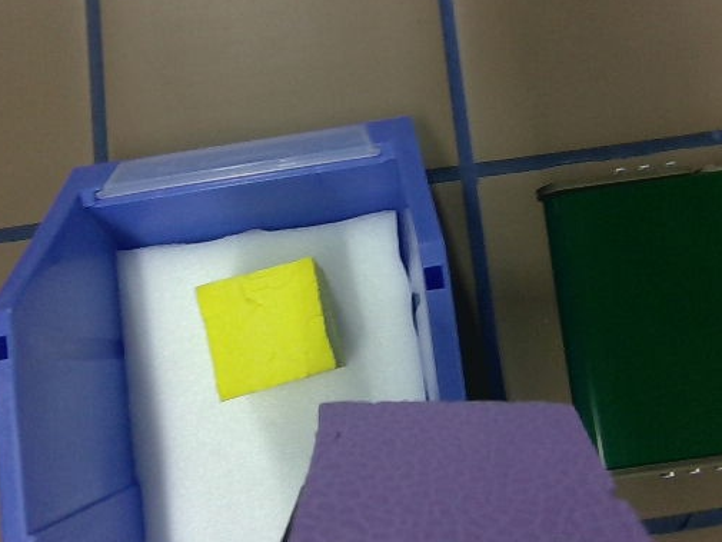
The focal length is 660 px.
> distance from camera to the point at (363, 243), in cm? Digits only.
39
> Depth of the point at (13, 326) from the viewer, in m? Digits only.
0.30
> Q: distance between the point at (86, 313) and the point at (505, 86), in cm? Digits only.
29
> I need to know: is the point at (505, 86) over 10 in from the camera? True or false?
True.
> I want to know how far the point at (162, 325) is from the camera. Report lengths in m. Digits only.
0.40
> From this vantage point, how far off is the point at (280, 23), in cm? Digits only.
45
